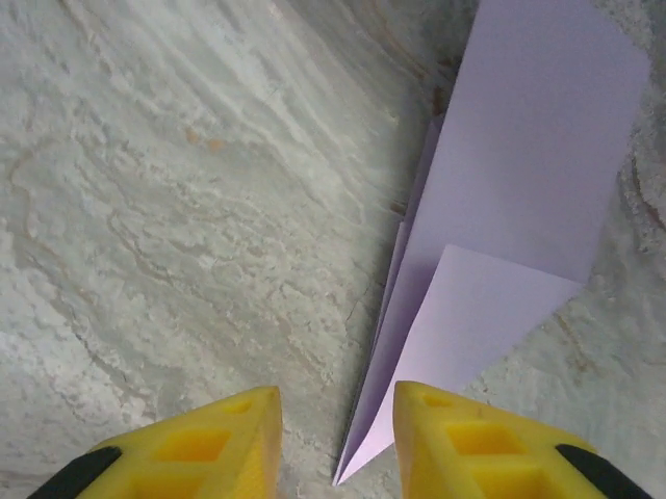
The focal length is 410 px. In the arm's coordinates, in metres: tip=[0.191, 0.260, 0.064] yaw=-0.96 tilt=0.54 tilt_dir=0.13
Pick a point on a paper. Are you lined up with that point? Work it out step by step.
Paper: at (495, 246)
Where the gripper would land: (299, 355)
Offset right in the image ~ 0.081 m
Offset up in the image ~ 0.037 m
Image right, in the arm's axes = (cos(yaw), sin(yaw)) = (cos(-0.96), sin(-0.96)) = (0.574, -0.819)
Image up, in the arm's axes = (-sin(yaw), cos(yaw)) = (0.819, 0.574)
Move = offset right * image right + offset up * image up = 0.081 * (0.574, -0.819) + 0.037 * (0.819, 0.574) = (0.077, -0.045) m
New position = tip + move = (0.191, 0.260) + (0.077, -0.045) = (0.268, 0.215) m
Length of the move = sqrt(0.077**2 + (-0.045)**2) = 0.089 m
Lined up (within 0.02 m)? 0.089 >= 0.02, so no
